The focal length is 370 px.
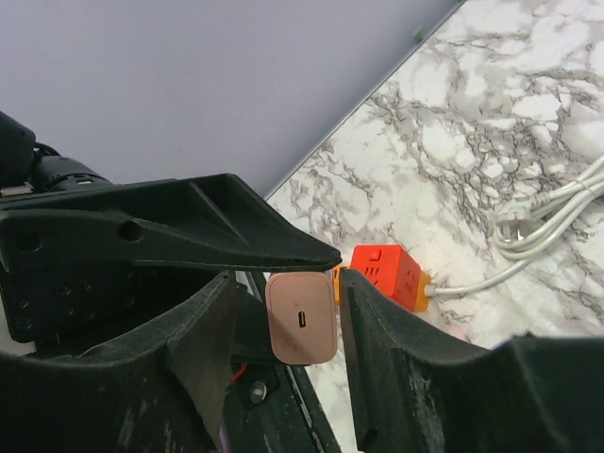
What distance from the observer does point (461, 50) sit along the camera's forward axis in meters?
0.588

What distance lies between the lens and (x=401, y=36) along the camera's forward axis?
691mm

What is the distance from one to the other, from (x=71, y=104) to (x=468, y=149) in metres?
0.584

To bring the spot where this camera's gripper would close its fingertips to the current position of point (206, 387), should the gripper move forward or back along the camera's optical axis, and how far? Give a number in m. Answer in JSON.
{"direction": "back", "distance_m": 0.048}

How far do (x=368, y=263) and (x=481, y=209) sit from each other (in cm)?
16.6

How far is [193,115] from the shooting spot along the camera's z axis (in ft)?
2.081

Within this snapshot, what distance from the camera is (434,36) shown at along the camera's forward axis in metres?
0.643

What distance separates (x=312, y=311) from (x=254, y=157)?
2.006 feet

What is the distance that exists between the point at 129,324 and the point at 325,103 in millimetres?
630

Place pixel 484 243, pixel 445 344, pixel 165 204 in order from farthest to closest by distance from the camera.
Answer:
pixel 484 243 > pixel 165 204 > pixel 445 344

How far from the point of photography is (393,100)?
63.5 centimetres

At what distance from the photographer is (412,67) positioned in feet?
2.104

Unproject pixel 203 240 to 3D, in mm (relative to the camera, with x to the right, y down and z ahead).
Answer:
(-39, 4, 143)

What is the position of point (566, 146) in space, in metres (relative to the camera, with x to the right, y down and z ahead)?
(0.302, -0.095, 0.422)

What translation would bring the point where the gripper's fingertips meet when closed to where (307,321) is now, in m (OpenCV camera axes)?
(0.007, 0.018, 0.000)

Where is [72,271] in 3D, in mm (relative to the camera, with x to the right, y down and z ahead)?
(-95, 17, 149)

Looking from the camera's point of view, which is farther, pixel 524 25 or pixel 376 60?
pixel 376 60

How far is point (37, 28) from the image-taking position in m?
0.486

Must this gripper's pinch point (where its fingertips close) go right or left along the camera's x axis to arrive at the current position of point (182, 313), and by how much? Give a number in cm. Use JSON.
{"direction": "left", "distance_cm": 2.7}

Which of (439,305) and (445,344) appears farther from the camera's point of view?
(439,305)

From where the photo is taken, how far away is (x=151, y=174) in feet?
2.184

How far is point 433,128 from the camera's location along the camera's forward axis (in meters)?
0.554

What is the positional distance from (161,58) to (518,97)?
51.9 centimetres

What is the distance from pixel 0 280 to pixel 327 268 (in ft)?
0.403

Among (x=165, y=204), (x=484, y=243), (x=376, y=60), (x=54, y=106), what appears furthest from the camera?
(x=376, y=60)

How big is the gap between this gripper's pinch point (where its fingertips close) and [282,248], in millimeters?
12

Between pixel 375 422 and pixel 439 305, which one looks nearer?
pixel 375 422
